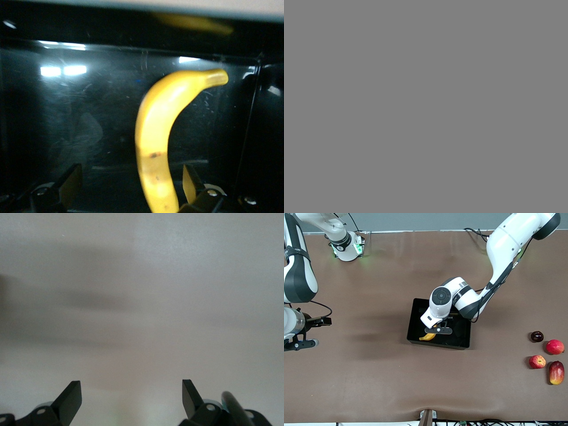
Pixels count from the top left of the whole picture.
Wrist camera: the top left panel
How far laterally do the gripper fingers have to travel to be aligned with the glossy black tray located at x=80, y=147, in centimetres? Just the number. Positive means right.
-6.9
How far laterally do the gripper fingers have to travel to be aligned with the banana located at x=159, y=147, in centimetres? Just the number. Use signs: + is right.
2.7
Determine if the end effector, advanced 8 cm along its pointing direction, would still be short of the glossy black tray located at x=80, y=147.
no
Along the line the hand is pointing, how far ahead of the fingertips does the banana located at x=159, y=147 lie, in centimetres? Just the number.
1.0
